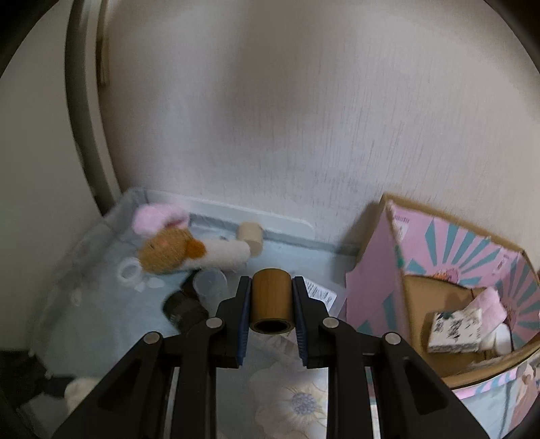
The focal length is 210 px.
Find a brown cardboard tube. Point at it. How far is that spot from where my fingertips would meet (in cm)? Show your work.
Where the fingertips would meet: pixel (272, 284), depth ≈ 12.9 cm
Brown cardboard tube: pixel (272, 313), depth ≈ 9.7 cm
Forward = object depth - fingertip depth = 9.7 - 12.9 = -3.2 cm
Right of the fingertips ≈ 0.0 cm
Down from the fingertips ≈ 0.6 cm
Distance = √(forward² + right² + down²) = √((-3.2)² + 0.0² + 0.6²) = 3.3 cm
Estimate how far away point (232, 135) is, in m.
0.18
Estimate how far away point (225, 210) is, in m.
0.23
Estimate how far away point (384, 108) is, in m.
0.13
